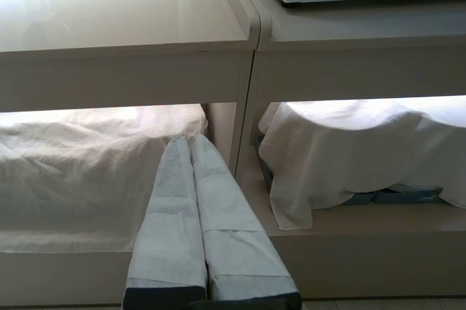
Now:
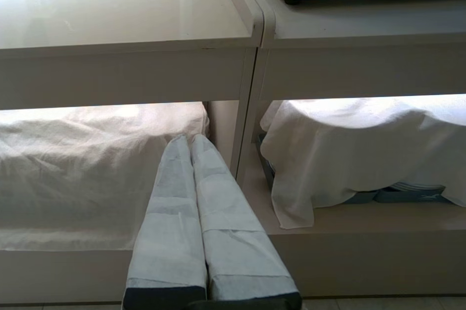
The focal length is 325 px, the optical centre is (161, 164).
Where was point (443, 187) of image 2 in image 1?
[440, 188]
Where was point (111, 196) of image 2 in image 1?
[110, 198]
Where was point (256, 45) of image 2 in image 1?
[253, 48]
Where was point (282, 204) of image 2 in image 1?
[280, 205]
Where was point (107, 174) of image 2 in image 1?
[106, 176]
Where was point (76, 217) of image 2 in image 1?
[75, 219]
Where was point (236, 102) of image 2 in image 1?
[234, 104]
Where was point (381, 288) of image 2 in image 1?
[380, 289]
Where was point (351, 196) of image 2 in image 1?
[349, 197]
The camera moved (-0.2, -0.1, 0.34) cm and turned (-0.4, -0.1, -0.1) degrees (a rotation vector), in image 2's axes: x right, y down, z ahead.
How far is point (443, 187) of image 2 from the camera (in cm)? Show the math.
In image 1: (440, 188)
Lens distortion: small
With the camera's turn undone = (440, 188) rotated by (0.4, 0.1, 0.1) degrees = (441, 186)
Disparity in x = 441 − 443 = -2 px, too small to triangulate
Depth by eye ≈ 78.8 cm
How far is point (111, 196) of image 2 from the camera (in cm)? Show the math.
In image 1: (110, 198)
Lens distortion: small
With the camera's turn undone = (110, 198) rotated by (0.4, 0.1, 0.1) degrees = (111, 196)
Disparity in x = 111 − 111 = 0 px, too small to triangulate
Depth by eye ≈ 78.7 cm
